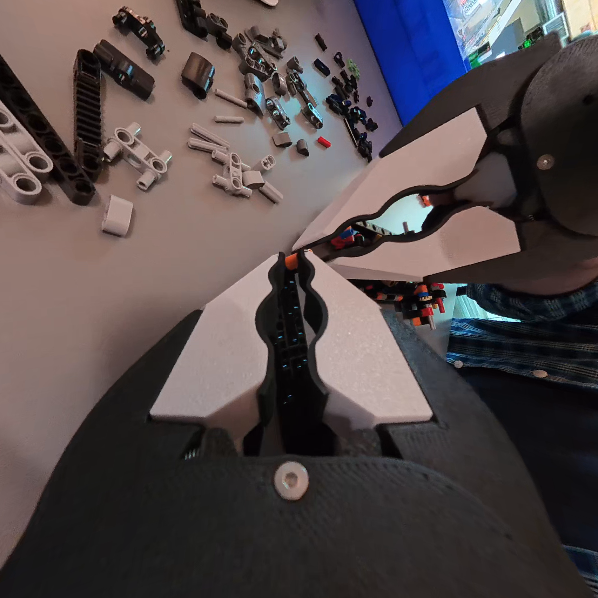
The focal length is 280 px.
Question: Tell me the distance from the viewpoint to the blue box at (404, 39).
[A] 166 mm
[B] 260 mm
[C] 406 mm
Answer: [C] 406 mm

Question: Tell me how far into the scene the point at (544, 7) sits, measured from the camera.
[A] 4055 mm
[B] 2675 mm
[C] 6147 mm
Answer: [A] 4055 mm

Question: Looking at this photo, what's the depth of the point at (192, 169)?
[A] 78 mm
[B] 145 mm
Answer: [B] 145 mm

